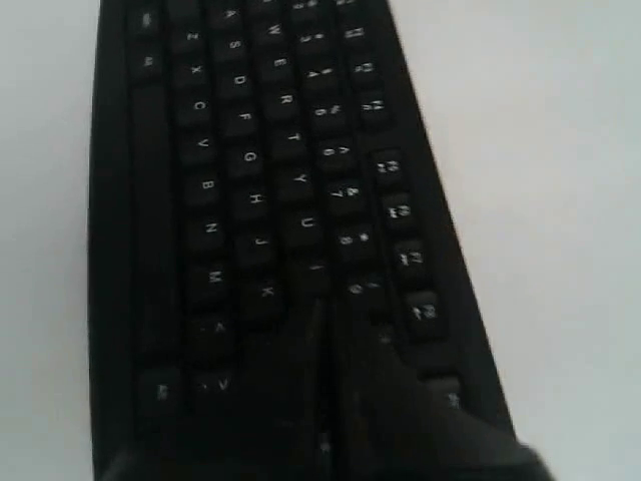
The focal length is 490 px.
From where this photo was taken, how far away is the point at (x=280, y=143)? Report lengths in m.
Approx. 0.203 m

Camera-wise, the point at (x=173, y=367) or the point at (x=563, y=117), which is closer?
The point at (x=173, y=367)

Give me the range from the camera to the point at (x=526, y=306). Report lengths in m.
Approx. 0.189 m

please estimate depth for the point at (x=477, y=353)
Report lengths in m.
Approx. 0.168 m

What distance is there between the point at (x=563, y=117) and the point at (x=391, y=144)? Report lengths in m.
Approx. 0.079 m

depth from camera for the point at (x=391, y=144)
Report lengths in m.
Approx. 0.201 m

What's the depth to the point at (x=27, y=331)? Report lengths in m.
Approx. 0.198 m

